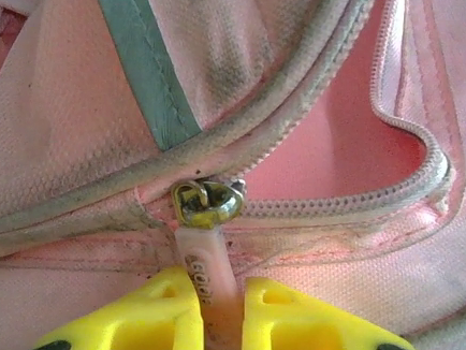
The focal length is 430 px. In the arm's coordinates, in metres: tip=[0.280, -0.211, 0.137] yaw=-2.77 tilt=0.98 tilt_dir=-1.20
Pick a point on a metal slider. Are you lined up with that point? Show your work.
Metal slider: pixel (207, 202)
Going straight down, the gripper lands at: (218, 299)
Offset right in the picture ≈ -0.002 m
Offset up in the picture ≈ 0.015 m
Picture right, in the arm's axes = (cos(yaw), sin(yaw)) = (cos(-2.77), sin(-2.77)) = (-0.932, -0.363)
Picture up, in the arm's axes = (-sin(yaw), cos(yaw)) = (0.363, -0.932)
Move = offset right · picture right + offset up · picture up = -0.002 · (-0.932, -0.363) + 0.015 · (0.363, -0.932) = (0.007, -0.013) m
Goal = tip + move = (0.280, -0.211) + (0.007, -0.013) = (0.287, -0.224) m
Length of the move = √(0.007² + (-0.013)²) = 0.015 m
Lined up (within 0.02 m)? 0.015 < 0.02, so yes
